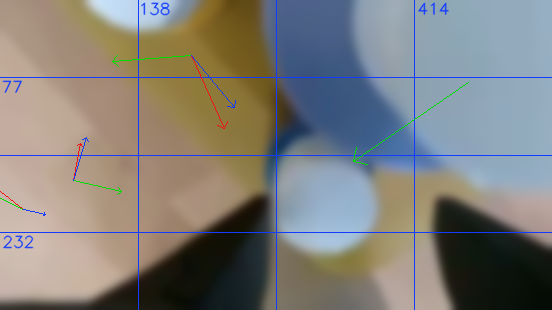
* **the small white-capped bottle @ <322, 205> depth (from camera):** 11.2 cm
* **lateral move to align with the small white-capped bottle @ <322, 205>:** 0.9 cm left
